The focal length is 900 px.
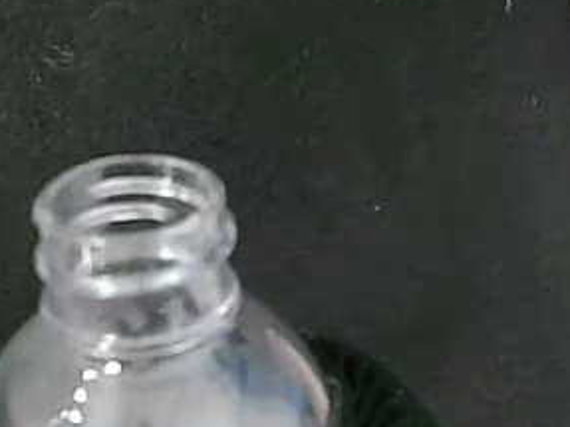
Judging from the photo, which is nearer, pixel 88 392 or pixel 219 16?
pixel 88 392

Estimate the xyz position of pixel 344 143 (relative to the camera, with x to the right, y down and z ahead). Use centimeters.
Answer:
(1.2, -1.4, 17.9)

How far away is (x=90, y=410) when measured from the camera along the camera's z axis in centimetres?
10.4

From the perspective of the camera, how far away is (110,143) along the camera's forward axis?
6.81 inches

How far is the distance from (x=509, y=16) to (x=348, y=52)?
1.19 inches

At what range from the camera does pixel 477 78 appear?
0.178 m

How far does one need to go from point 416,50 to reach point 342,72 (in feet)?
0.047

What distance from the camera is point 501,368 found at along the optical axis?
0.666 ft

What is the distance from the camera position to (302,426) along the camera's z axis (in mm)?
110

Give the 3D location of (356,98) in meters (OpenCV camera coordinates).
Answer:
(0.014, -0.022, 0.176)

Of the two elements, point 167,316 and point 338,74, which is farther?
point 338,74

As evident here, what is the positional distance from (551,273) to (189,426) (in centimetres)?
11.3

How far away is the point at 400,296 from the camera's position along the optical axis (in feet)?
0.634

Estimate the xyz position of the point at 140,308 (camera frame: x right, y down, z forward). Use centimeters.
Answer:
(-1.7, 1.1, 10.5)

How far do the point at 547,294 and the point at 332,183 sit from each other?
0.176ft

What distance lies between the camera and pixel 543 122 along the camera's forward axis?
183 mm

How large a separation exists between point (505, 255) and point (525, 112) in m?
0.030

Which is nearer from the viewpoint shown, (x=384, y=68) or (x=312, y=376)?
(x=312, y=376)

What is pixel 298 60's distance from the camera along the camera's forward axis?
0.172 m

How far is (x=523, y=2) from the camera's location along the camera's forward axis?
0.174 meters

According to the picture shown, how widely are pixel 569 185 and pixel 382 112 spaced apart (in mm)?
42
